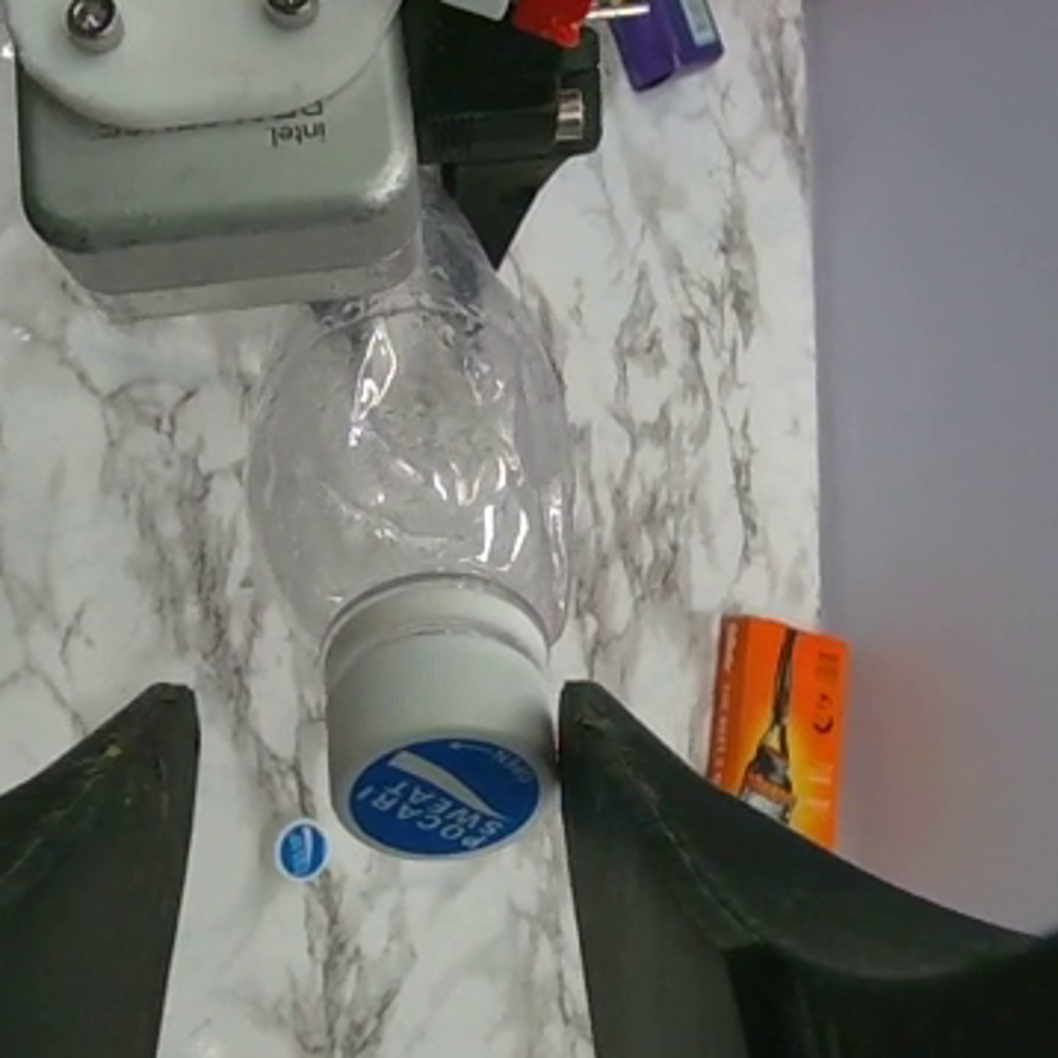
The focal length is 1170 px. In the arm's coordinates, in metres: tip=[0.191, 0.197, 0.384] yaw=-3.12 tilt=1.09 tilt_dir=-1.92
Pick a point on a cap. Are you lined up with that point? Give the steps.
Cap: at (435, 657)
Spot straight below the gripper: (374, 712)
Error right in the image ≈ 0.003 m
Error up in the image ≈ 0.006 m
Image right, in the arm's axes = (cos(yaw), sin(yaw)) = (cos(-3.12), sin(-3.12)) = (-1.000, -0.022)
Image up, in the arm's axes = (-sin(yaw), cos(yaw)) = (0.022, -1.000)
Move = error right × image right + error up × image up = 0.003 × (-1.000, -0.022) + 0.006 × (0.022, -1.000) = (-0.003, -0.006) m
New position = tip + move = (0.191, 0.197) + (-0.003, -0.006) = (0.188, 0.191) m
Length of the move = √((-0.003)² + (-0.006)²) = 0.007 m
Lined up (within 0.02 m)? 0.007 < 0.02, so yes
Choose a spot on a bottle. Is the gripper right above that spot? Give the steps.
Bottle: at (409, 435)
Spot straight below the gripper: (374, 712)
Error right in the image ≈ 0.010 m
Error up in the image ≈ 0.038 m
Image right, in the arm's axes = (cos(yaw), sin(yaw)) = (cos(-3.12), sin(-3.12)) = (-1.000, -0.022)
Image up, in the arm's axes = (-sin(yaw), cos(yaw)) = (0.022, -1.000)
Move = error right × image right + error up × image up = 0.010 × (-1.000, -0.022) + 0.038 × (0.022, -1.000) = (-0.009, -0.038) m
New position = tip + move = (0.191, 0.197) + (-0.009, -0.038) = (0.182, 0.159) m
Length of the move = √((-0.009)² + (-0.038)²) = 0.039 m
Lined up (within 0.02 m)? 0.039 ≥ 0.02, so no
